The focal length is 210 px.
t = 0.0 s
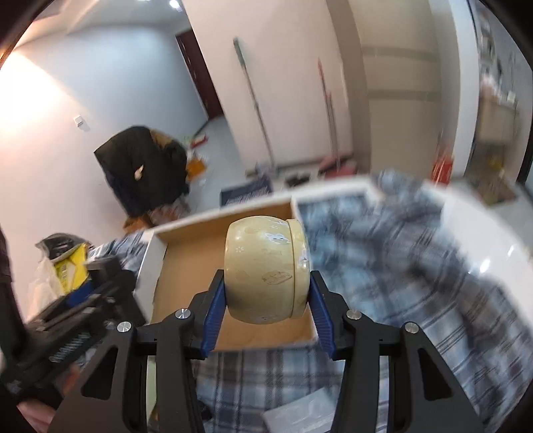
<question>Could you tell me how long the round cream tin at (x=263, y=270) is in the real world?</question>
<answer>about 6.2 centimeters</answer>
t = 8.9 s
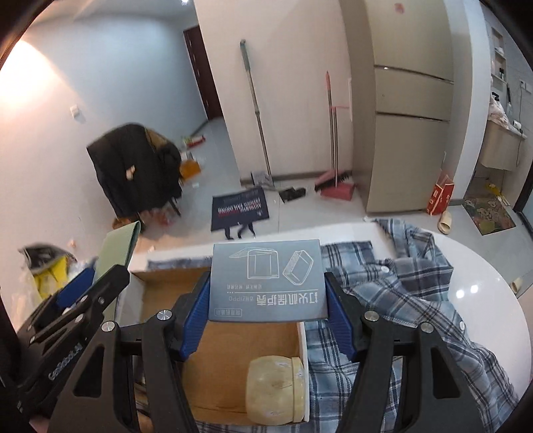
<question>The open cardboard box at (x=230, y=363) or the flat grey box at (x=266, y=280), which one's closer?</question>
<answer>the flat grey box</answer>
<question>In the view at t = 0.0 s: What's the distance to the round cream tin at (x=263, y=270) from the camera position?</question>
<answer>about 9.7 centimeters</answer>
